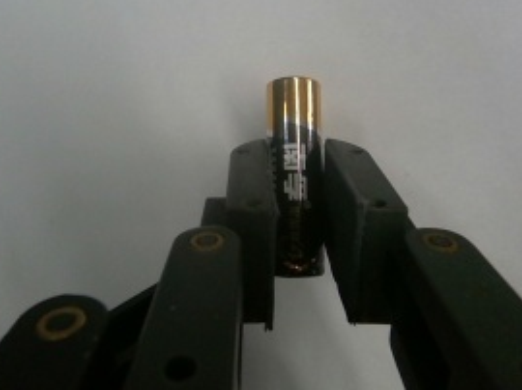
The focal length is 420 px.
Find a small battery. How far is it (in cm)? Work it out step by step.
Position in the image: (292, 112)
Edge pixels: (292, 77), (298, 274)
Size in the image = √((298 - 292)² + (274 - 77)²) = 197 px
True size ≈ 4.4 cm
Depth = focal length · true size / size in the image = 420 · 4.4 / 197 = 9.4 cm
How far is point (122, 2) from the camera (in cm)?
14.6
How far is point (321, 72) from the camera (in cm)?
14.0
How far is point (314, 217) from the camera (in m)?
0.09
